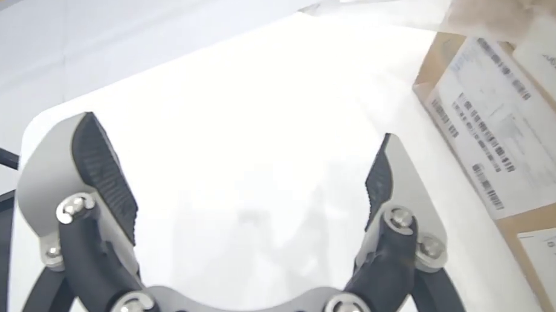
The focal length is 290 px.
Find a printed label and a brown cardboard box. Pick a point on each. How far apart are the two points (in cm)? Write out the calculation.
Printed label: pixel (515, 148), depth ≈ 15.6 cm
Brown cardboard box: pixel (528, 114), depth ≈ 14.0 cm
Difference in the image plane ≈ 2.0 cm
Depth difference = 15.6 - 14.0 = 1.6 cm
Distance = sqrt(difference in the image plane^2 + depth difference^2) = sqrt(2.0^2 + 1.6^2) = 2.6 cm
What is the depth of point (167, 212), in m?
0.252
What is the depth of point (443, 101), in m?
0.213
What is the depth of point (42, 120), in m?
0.333
